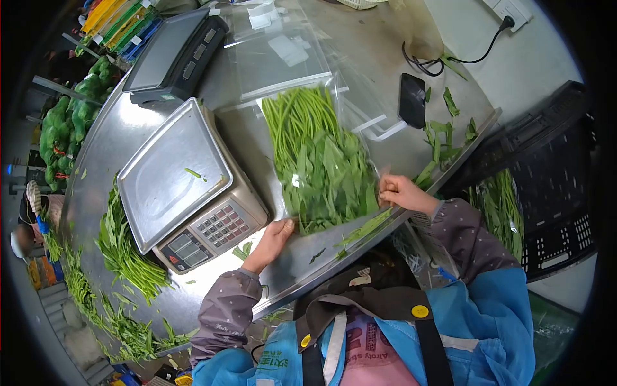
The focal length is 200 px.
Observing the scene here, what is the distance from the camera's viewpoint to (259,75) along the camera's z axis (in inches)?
18.36

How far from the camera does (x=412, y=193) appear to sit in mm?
346

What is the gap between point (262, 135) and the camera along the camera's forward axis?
460 millimetres

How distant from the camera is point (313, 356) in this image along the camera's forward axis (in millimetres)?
179

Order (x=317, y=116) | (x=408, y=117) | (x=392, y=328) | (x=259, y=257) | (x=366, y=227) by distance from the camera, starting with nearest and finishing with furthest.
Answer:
(x=392, y=328) < (x=259, y=257) < (x=317, y=116) < (x=366, y=227) < (x=408, y=117)

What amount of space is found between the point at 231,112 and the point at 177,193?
0.873 ft

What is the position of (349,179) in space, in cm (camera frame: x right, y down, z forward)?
(9.8, -3.8, 40.3)

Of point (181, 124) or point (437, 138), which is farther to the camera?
point (437, 138)

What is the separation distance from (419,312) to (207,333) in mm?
322

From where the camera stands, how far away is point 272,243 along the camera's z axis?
356 mm

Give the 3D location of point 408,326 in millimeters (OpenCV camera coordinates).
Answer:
(127, 154, 173)

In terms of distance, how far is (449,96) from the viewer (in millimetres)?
424

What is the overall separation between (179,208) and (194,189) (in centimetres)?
5.6

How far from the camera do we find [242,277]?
0.316 meters

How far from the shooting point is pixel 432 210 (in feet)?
1.067

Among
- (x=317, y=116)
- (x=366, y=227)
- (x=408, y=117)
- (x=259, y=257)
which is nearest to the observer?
(x=259, y=257)

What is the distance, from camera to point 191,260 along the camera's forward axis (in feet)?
1.421

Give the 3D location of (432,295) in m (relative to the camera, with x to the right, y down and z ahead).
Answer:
(0.186, 0.140, 0.212)

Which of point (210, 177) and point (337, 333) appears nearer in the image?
point (337, 333)

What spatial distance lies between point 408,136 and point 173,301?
2322 millimetres

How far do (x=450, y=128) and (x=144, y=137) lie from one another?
994mm

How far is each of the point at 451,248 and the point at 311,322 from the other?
294 mm
